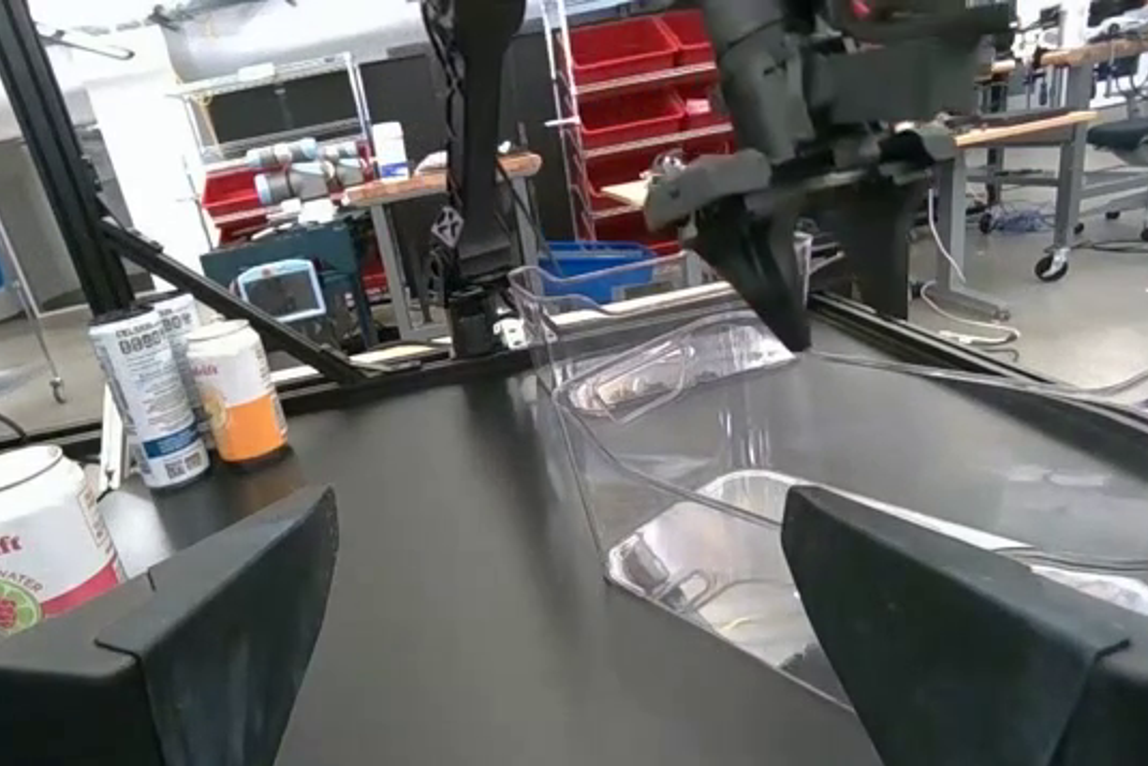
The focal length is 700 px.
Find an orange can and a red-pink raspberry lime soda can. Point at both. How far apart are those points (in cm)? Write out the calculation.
Orange can: pixel (228, 363), depth ~ 59.0 cm
Red-pink raspberry lime soda can: pixel (24, 524), depth ~ 33.5 cm
Offset across the image ~ 8.8 cm
Depth offset = 59.0 - 33.5 = 25.5 cm
Distance = sqrt(offset across the image**2 + depth offset**2) = sqrt(8.8**2 + 25.5**2) = 27.0 cm
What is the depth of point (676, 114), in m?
2.610
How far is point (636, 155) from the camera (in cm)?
259.7
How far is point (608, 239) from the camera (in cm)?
261.6
